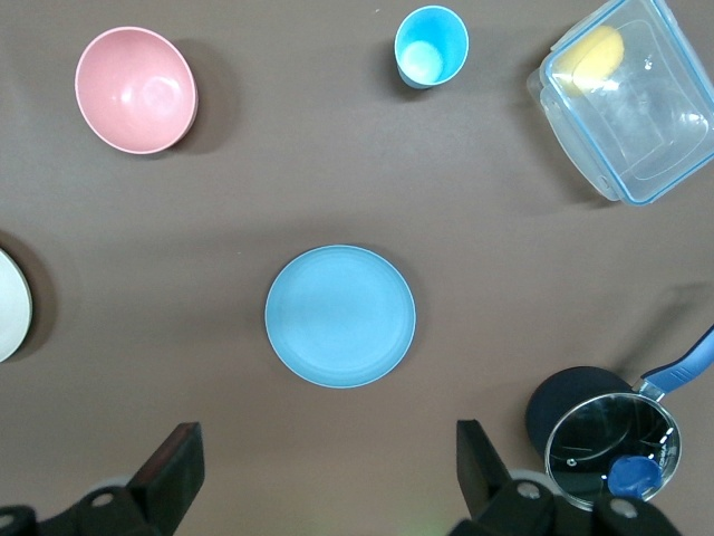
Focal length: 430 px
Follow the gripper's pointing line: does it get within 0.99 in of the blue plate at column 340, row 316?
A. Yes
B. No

B. No

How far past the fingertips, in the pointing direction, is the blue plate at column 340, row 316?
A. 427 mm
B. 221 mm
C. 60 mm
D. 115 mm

A. 427 mm

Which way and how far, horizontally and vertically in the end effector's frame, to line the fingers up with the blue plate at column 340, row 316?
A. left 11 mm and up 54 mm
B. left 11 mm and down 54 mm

B. left 11 mm and down 54 mm

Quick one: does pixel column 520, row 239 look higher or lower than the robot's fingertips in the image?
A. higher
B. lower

A. higher

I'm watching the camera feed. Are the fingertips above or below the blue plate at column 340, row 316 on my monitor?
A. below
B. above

A. below

